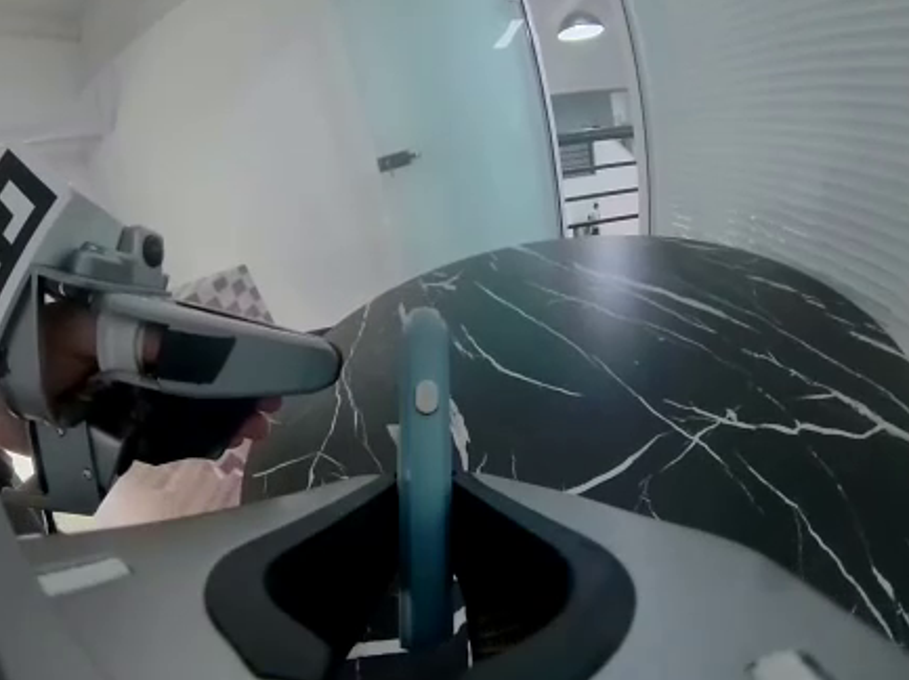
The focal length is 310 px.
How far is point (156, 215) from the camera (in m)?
1.759
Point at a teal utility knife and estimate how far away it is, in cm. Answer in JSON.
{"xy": [420, 460], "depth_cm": 9.2}
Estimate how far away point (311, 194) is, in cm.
168.4
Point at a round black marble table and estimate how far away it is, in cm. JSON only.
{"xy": [704, 399], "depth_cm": 21.7}
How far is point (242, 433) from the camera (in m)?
0.151
